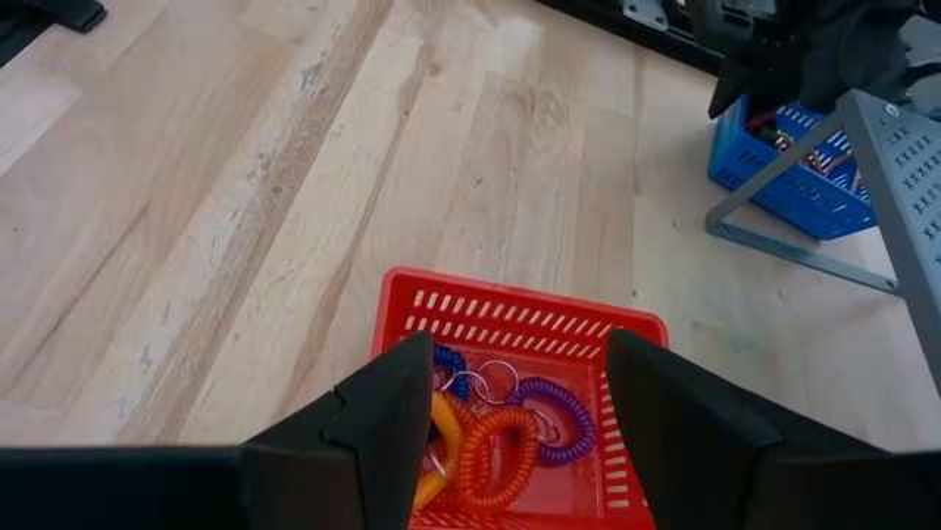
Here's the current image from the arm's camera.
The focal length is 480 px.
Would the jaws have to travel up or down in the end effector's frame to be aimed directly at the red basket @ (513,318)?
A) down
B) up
A
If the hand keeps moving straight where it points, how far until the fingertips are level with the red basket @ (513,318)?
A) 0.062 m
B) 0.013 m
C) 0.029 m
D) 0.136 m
D
